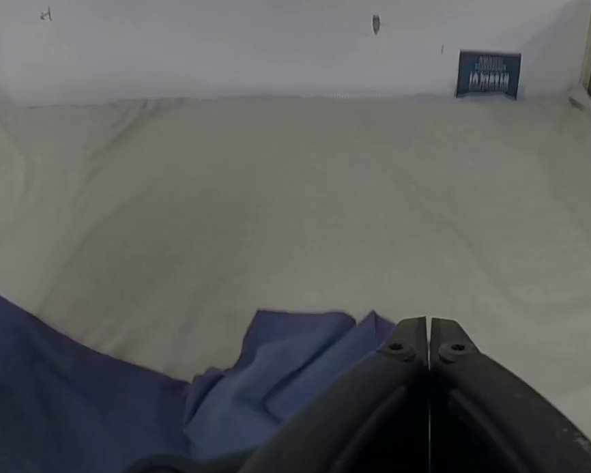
How far off is the surface at <255, 229> from whoever took this picture? In cm, please. Just the number.
Answer: 47
In this picture, how far from the camera is the surface at <263, 226>? In cm, please. Just the number.
Answer: 47
How far is the surface at <139, 330> from me, looking through this camera? In cm, please. Just the number.
Answer: 36
the camera and the surface at <342, 321> less than 63 cm apart? (Y/N)
Answer: Y.
Checking: how far is the surface at <264, 14> from my camera right now? In cm, please. Just the number.
Answer: 85
Distance between the surface at <264, 14> and the surface at <241, 420> please
In cm, please. Just the number.
Answer: 87
Which is farther away in this picture, the surface at <241, 420> or the surface at <465, 159>?
Answer: surface at <465, 159>
